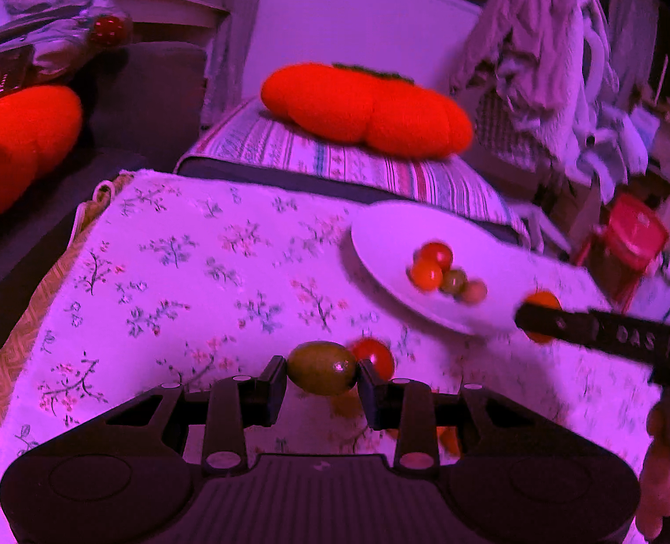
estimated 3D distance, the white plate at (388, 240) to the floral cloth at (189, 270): 204 millimeters
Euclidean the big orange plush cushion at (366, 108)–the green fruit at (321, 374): 378 millimeters
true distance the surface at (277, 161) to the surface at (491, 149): 1082 millimeters
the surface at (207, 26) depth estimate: 1203 millimeters
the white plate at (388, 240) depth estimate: 349 millimeters
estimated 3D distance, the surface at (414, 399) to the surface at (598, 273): 1815 millimeters
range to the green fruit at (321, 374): 133 millimeters
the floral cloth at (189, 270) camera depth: 267 millimeters
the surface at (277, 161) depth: 403 millimeters
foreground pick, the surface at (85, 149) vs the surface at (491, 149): the surface at (85, 149)
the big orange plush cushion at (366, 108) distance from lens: 401 millimeters
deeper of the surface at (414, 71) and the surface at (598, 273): the surface at (414, 71)
